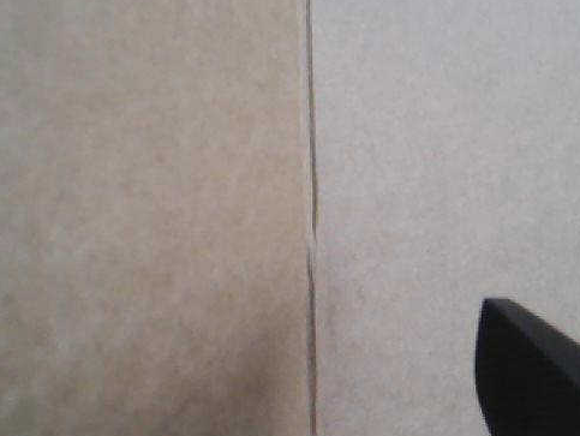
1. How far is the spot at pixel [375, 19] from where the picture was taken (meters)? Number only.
0.132
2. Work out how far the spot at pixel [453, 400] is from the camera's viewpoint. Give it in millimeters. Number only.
178
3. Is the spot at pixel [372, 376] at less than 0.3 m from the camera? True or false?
True.
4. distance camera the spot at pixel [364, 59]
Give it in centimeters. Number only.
13.3
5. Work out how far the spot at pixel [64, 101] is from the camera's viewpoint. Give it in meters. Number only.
0.095
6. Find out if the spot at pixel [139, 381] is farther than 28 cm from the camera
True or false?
False.
